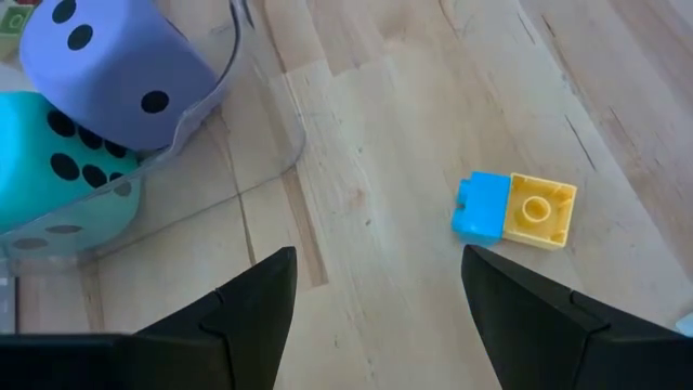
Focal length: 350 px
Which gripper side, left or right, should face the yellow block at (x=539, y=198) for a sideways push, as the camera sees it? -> Right.
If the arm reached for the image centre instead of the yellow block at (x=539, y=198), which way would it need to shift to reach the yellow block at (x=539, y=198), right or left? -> Right.
